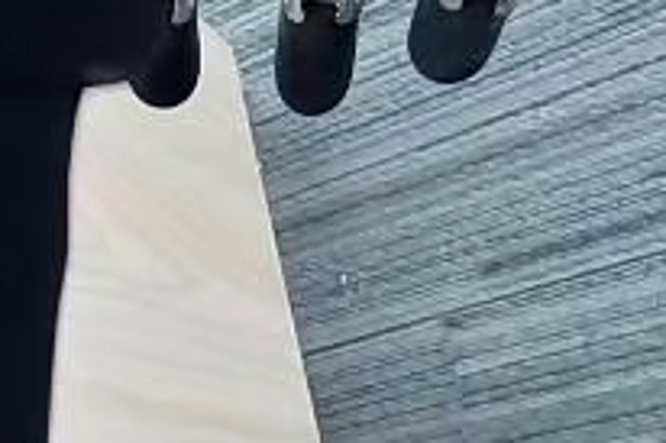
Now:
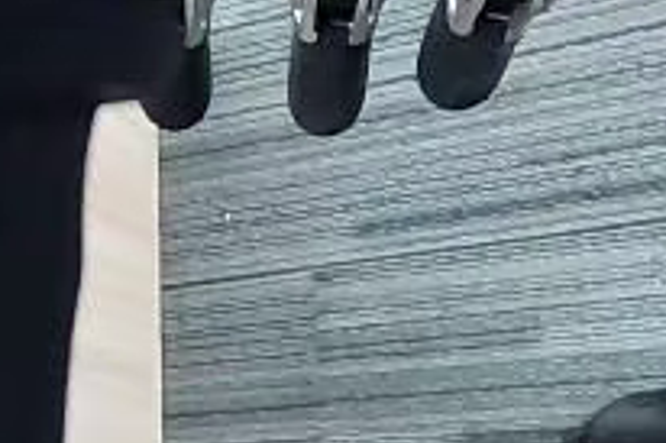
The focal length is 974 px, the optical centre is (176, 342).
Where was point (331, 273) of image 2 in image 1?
[461, 317]
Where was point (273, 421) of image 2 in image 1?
out of view
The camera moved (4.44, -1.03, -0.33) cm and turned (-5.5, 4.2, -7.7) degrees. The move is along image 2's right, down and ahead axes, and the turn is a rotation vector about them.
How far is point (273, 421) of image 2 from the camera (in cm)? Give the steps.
In image 1: out of view, so can't triangulate
Depth ≈ 67.9 cm
